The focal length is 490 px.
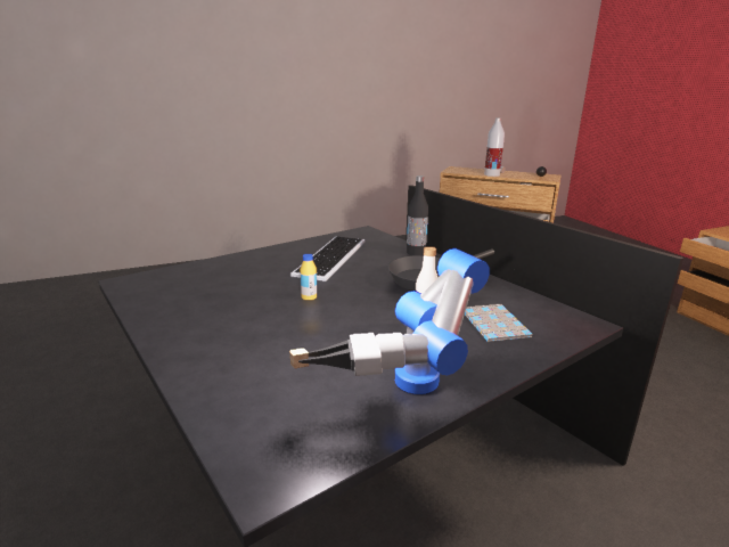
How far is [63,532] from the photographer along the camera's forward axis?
1460 mm

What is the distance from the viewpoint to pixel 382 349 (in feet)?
2.95

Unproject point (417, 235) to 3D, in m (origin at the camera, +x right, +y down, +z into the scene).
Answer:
(0.202, -0.146, 1.853)

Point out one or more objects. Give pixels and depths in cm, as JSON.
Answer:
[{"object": "keyboard", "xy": [332, 256], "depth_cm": 181.4}, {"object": "bottle", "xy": [417, 220], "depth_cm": 183.1}, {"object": "book", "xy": [496, 323], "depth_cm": 136.0}]

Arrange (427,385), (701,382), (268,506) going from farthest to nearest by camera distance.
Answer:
(701,382), (427,385), (268,506)

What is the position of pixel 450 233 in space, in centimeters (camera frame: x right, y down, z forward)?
(38.6, -18.1, 217.6)

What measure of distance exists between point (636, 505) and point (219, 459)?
4.600 feet

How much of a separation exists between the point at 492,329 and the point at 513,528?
25.97 inches

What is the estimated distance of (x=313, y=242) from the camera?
2023 millimetres

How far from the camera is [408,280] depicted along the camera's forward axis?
5.098 ft

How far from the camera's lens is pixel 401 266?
1.73m

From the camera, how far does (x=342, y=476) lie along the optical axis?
84.9 centimetres

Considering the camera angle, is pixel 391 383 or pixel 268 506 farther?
pixel 391 383

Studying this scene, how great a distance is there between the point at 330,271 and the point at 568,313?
0.78 metres

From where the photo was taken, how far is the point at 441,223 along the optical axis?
7.253 ft

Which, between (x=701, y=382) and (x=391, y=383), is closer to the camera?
(x=391, y=383)

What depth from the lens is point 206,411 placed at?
3.302ft

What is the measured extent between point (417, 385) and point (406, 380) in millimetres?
27
